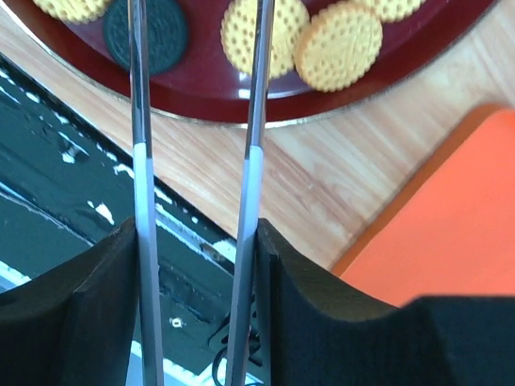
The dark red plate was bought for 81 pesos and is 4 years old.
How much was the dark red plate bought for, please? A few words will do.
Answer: 81 pesos
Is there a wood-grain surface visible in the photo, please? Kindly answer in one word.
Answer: Yes
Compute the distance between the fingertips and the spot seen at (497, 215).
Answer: 25.0 cm
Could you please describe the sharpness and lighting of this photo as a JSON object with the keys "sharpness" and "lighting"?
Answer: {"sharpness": "slightly soft", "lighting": "bright enough to see clearly"}
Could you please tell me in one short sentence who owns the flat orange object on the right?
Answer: I can't tell from the photo who owns it.
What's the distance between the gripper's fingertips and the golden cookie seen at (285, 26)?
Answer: 12.5 cm
